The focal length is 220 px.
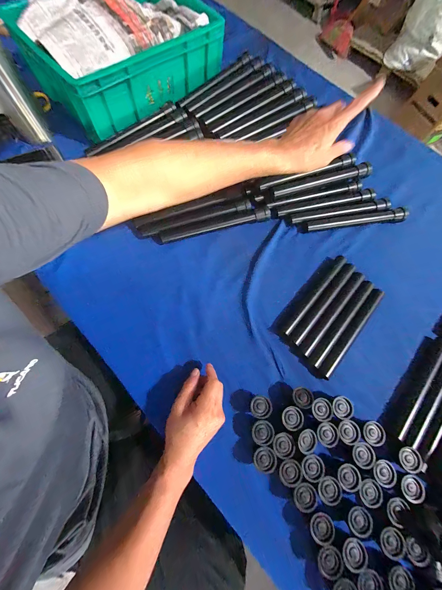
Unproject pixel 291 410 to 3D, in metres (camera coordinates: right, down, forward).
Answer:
(0.116, 0.189, 0.369)

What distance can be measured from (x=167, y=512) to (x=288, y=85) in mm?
863

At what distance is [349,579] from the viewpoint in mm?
292

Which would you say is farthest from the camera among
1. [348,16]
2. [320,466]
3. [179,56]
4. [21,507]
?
[348,16]

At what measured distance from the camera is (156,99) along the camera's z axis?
545mm

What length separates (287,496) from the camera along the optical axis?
345mm

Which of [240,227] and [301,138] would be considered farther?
[240,227]

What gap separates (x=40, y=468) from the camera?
0.26 m

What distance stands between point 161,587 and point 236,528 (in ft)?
0.66

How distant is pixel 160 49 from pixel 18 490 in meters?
0.75

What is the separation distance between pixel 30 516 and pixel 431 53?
2.77 metres

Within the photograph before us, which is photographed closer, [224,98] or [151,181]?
[151,181]

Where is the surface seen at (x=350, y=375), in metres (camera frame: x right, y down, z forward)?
(0.251, 0.156, 0.435)

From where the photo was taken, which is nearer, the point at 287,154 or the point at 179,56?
the point at 287,154

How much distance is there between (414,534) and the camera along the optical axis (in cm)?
31.2

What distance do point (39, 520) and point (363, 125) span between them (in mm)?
991

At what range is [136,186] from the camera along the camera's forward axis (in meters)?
0.27

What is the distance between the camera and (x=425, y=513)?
12.63 inches

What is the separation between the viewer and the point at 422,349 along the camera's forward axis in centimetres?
44.5

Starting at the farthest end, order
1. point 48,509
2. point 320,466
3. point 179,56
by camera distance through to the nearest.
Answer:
point 179,56
point 320,466
point 48,509

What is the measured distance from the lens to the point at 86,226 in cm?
23.9

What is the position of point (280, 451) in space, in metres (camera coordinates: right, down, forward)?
(0.091, 0.240, 0.344)

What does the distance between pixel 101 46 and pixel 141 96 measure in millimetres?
95
